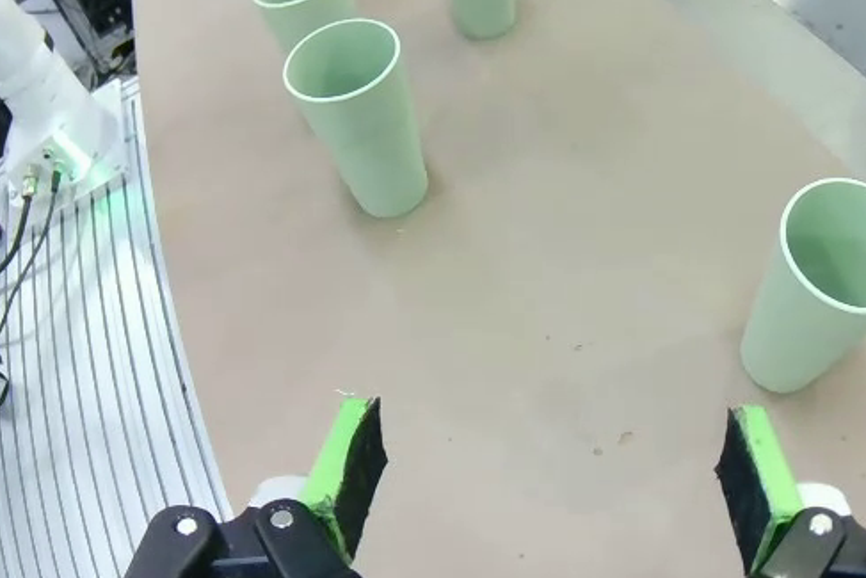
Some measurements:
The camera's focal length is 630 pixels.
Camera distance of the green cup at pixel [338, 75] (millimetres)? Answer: 488 millimetres.
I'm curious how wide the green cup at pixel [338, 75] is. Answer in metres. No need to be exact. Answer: 0.07 metres.
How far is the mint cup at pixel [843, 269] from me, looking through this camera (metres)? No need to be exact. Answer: 0.38 metres.
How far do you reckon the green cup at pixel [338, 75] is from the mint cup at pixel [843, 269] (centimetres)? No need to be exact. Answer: 40 centimetres.
